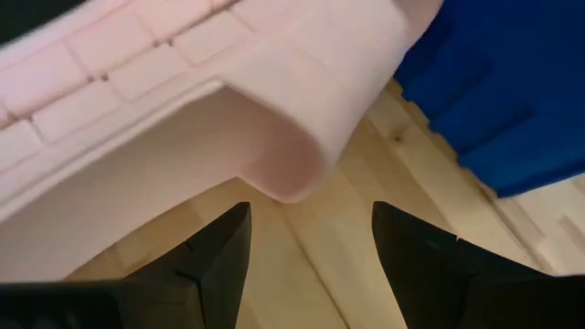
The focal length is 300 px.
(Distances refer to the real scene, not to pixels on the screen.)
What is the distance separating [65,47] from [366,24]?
0.347 ft

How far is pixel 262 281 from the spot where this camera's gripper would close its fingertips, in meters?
0.069

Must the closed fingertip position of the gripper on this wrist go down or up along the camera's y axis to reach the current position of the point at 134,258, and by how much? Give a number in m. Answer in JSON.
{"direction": "down", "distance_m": 0.029}

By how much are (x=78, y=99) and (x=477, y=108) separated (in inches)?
8.15

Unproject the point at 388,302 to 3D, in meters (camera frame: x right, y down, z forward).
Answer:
(0.053, 0.076, 0.164)

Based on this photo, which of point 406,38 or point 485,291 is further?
point 406,38

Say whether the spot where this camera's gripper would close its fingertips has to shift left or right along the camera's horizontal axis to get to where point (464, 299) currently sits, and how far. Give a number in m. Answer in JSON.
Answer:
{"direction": "right", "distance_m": 0.025}

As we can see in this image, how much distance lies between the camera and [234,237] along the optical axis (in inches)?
3.11

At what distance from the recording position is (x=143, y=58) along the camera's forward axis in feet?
0.328

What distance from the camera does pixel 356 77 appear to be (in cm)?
10.7

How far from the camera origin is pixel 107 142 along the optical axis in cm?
8.9

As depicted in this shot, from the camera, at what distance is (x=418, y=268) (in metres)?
0.078

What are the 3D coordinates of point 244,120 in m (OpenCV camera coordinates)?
(-0.018, -0.017, 0.114)

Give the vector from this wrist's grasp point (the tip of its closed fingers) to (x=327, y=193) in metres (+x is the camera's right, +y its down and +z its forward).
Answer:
(0.011, -0.001, 0.076)

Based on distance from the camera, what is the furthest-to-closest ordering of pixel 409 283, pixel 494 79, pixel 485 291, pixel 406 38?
pixel 494 79 > pixel 406 38 > pixel 409 283 > pixel 485 291

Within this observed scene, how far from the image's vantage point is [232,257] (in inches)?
3.08

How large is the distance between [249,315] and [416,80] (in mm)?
191

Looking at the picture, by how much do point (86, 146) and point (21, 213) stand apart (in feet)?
0.083

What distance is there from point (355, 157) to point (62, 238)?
0.524ft

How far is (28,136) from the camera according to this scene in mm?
87

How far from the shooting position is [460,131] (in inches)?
8.09

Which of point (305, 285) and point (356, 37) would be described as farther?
point (305, 285)

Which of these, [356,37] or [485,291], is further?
[356,37]

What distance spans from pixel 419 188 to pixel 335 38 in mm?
130

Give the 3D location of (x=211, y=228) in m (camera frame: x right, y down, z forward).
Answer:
(-0.022, 0.017, 0.081)

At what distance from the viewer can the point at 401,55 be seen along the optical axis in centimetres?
12.9

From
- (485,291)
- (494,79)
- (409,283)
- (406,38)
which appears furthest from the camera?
(494,79)
